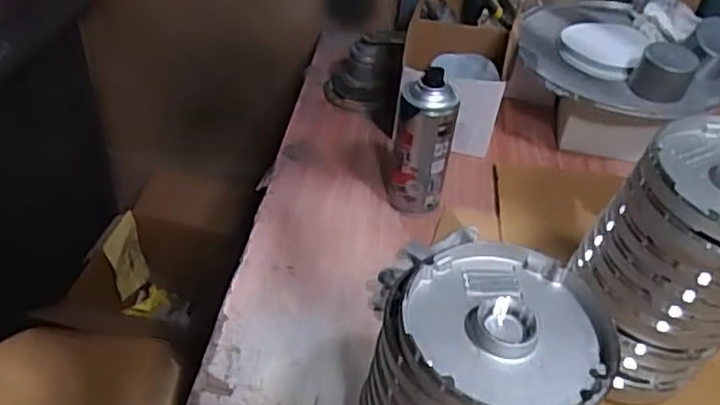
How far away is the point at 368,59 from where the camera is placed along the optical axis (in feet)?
2.83

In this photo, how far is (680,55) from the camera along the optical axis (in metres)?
0.77

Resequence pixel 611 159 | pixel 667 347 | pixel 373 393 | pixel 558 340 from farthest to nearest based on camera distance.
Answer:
pixel 611 159 > pixel 667 347 > pixel 373 393 > pixel 558 340

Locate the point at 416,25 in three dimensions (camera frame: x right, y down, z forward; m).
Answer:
(0.074, -0.233, 0.852)

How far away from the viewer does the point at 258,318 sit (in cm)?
64.0

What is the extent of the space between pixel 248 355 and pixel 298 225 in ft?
0.58

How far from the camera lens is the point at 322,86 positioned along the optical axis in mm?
923

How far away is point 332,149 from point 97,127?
1.685 feet

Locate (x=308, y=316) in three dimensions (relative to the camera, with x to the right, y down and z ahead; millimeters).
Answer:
(-52, 114, 649)

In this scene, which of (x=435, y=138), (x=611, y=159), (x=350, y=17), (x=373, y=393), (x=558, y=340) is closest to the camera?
(x=558, y=340)

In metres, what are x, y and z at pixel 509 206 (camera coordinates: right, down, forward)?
(0.174, 0.005, 0.766)

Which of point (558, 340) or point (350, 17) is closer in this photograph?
point (558, 340)

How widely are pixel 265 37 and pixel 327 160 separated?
0.40 meters

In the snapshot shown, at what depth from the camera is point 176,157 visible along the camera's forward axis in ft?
4.25

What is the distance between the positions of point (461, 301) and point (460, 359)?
49 millimetres

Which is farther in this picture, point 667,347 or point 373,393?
point 667,347

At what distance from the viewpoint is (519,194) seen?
78.4 cm

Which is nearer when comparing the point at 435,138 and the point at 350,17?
the point at 435,138

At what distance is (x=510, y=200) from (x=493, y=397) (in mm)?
414

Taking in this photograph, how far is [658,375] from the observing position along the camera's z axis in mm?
565

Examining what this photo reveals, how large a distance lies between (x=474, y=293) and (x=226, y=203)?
0.84m

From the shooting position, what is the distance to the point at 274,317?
64.5 centimetres

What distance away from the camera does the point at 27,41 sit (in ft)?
3.29
